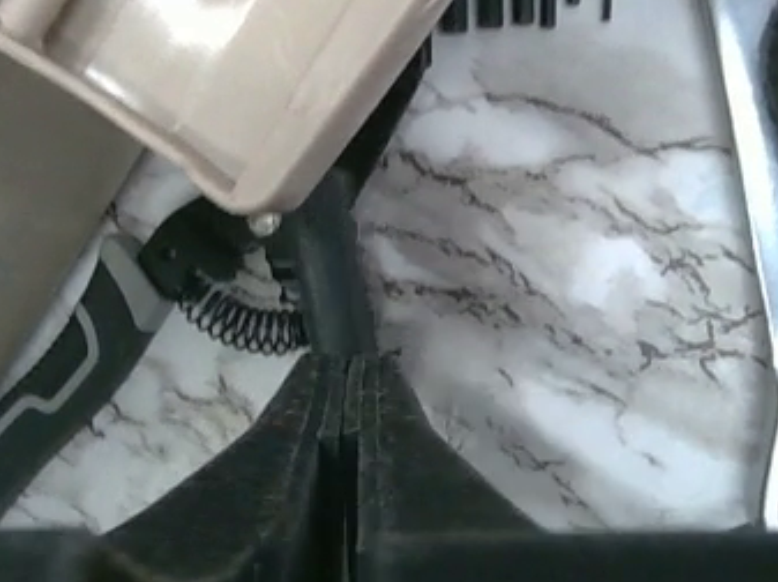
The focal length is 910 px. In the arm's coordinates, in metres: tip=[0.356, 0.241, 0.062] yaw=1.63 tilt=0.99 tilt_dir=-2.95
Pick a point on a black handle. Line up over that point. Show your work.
Black handle: at (93, 354)
Going straight down, the gripper lands at: (403, 367)
Gap right in the picture ~ -0.067 m
Gap up in the picture ~ 0.004 m
Picture right, in the arm's axes = (cos(yaw), sin(yaw)) = (cos(1.63), sin(1.63)) = (-0.059, 0.998)
Picture up, in the arm's axes = (-sin(yaw), cos(yaw)) = (-0.998, -0.059)
Move = gap right * picture right + gap up * picture up = -0.067 * (-0.059, 0.998) + 0.004 * (-0.998, -0.059) = (0.000, -0.067) m
Goal = tip + move = (0.356, 0.241) + (0.000, -0.067) = (0.356, 0.174) m
Distance to move = sqrt(0.000**2 + (-0.067)**2) = 0.067 m
Already lined up (within 0.02 m)? 0.067 >= 0.02, so no
